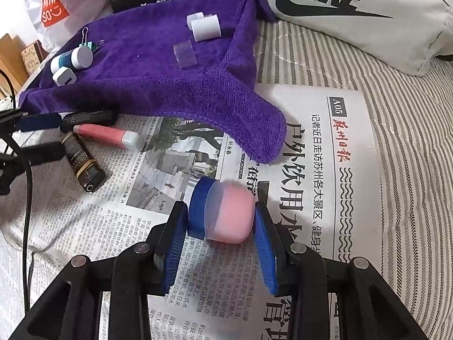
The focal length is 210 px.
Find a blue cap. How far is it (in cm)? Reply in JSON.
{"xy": [195, 229], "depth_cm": 10.5}
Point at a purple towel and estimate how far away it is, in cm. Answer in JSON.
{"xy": [115, 83], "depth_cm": 16.0}
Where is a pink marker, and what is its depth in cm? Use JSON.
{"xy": [98, 133], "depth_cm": 16.5}
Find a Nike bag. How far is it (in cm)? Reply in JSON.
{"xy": [378, 14], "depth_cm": 14.3}
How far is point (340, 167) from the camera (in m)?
0.13
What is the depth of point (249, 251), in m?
0.11
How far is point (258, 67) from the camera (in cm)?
19.9
